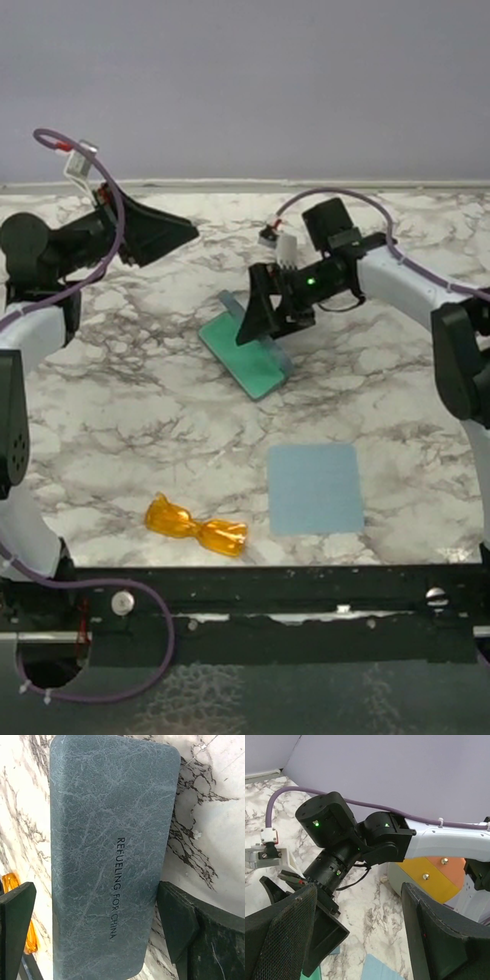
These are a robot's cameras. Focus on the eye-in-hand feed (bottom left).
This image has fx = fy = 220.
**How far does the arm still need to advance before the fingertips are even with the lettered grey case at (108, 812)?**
0.6 cm

